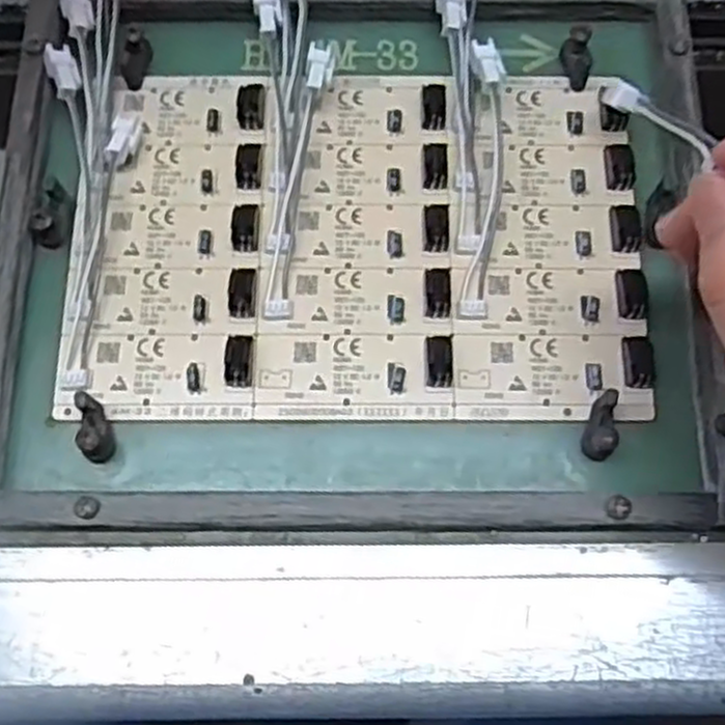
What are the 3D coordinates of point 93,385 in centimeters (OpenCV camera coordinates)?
(-8.8, 0.8, 27.0)

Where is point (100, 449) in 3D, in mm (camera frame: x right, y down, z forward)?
(-81, 27, 255)

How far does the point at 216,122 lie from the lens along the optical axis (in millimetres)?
301

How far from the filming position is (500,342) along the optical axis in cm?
27.4

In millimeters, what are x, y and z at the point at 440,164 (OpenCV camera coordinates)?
(28, -70, 292)

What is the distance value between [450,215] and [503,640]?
0.464ft

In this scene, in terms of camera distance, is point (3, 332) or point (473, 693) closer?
point (473, 693)

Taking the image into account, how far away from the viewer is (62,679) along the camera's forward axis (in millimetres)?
232

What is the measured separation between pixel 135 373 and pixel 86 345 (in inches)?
0.77

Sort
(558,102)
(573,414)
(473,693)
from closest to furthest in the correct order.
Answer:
(473,693)
(573,414)
(558,102)

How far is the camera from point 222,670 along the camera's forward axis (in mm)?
233

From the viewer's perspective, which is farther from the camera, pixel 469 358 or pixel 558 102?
pixel 558 102

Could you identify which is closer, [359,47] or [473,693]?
[473,693]

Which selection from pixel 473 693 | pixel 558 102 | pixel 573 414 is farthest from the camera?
pixel 558 102

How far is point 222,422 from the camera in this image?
10.56 inches

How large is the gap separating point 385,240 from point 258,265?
0.044 metres

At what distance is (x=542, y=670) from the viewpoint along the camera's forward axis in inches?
9.12

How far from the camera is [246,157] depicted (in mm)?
290

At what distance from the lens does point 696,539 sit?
9.91 inches

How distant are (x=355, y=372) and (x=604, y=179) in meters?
0.112

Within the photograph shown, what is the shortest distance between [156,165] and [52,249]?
0.047 metres

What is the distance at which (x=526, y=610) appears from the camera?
0.780 feet

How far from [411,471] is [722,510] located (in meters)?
0.095
